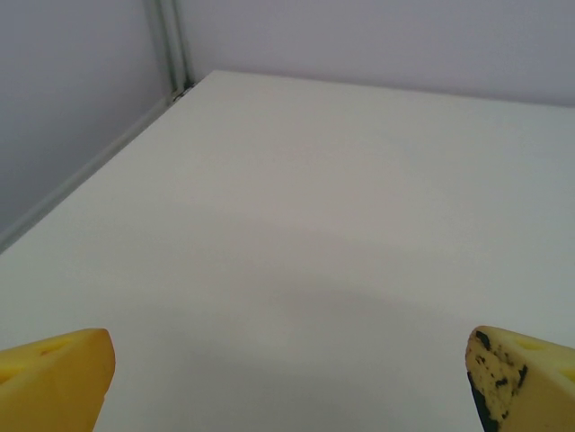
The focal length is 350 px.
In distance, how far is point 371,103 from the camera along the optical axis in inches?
15.77

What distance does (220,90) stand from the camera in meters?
0.433

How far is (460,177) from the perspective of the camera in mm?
296

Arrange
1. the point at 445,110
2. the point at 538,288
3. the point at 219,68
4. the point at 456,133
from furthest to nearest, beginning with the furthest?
the point at 219,68
the point at 445,110
the point at 456,133
the point at 538,288

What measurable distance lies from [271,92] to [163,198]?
21.7 centimetres

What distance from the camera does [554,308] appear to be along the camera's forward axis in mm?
202

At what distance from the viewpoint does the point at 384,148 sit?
13.04 inches

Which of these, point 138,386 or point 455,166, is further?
point 455,166

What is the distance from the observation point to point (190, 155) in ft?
1.070

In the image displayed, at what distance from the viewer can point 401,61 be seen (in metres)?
0.398

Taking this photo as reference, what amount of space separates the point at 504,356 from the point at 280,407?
116 mm

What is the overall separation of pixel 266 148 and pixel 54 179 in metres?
0.210

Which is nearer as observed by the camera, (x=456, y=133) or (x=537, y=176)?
(x=537, y=176)

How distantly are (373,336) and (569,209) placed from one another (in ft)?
0.646

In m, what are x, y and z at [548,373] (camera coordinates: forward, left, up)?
(0.066, -0.050, -0.030)

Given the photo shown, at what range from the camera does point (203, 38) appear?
0.444 m

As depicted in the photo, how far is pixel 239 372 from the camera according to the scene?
0.581 ft

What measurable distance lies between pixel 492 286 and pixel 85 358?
0.718 feet

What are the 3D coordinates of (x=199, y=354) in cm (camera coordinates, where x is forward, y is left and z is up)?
(18.4, 4.5, -7.2)

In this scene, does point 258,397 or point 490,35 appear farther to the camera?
point 490,35

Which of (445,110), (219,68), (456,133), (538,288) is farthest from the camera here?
(219,68)

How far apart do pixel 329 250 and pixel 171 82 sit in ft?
1.193

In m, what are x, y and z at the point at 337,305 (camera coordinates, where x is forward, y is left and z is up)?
(0.205, -0.031, -0.052)
